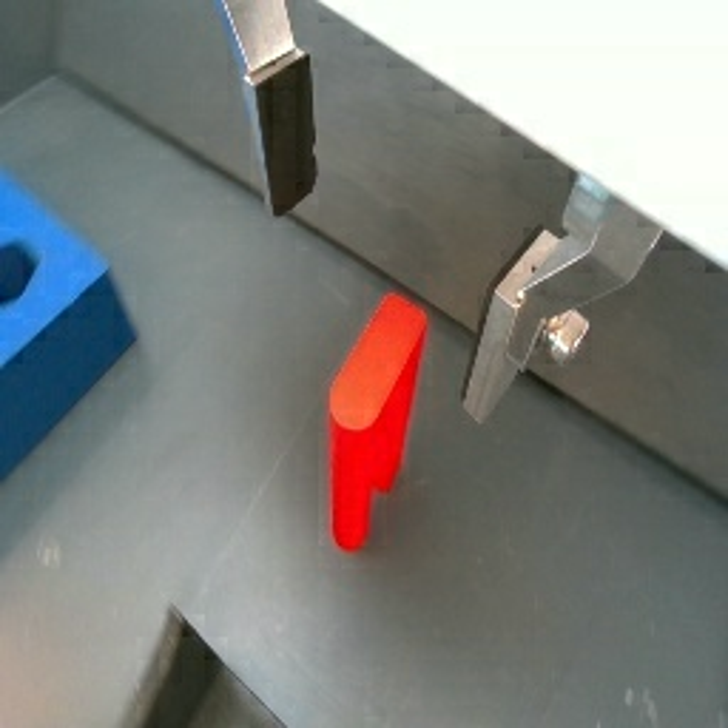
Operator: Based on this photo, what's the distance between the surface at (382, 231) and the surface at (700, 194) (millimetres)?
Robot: 266 millimetres
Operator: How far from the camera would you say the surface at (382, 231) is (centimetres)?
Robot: 31.9 centimetres
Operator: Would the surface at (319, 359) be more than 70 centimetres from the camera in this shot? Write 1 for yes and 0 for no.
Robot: 0
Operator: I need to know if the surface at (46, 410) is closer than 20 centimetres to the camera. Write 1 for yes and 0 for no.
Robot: 0
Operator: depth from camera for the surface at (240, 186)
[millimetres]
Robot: 372 millimetres
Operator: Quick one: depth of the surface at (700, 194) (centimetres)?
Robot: 6.0 centimetres
